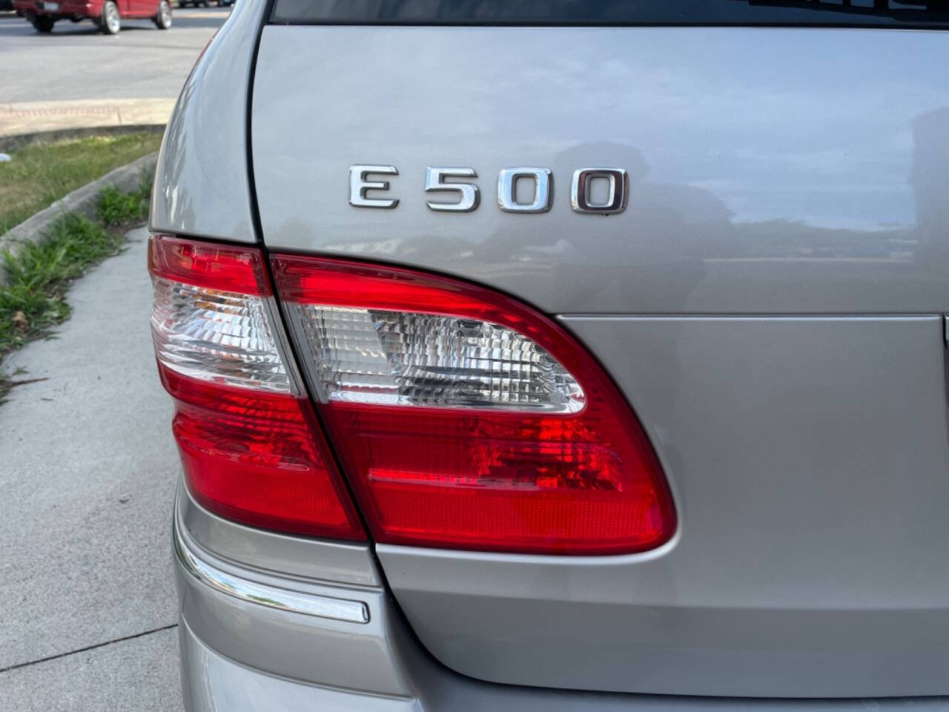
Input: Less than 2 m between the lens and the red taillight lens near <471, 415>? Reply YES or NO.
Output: YES.
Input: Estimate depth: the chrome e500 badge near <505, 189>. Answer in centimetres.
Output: About 87.7 cm from the camera.
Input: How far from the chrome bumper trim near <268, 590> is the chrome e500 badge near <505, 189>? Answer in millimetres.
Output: roughly 321 mm
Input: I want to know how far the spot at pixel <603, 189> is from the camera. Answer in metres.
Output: Roughly 0.871 m from the viewpoint.
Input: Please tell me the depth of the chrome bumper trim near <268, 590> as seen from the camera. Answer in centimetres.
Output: Estimated at 96.4 cm.
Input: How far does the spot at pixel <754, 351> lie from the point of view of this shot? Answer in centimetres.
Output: Its depth is about 87.3 cm.
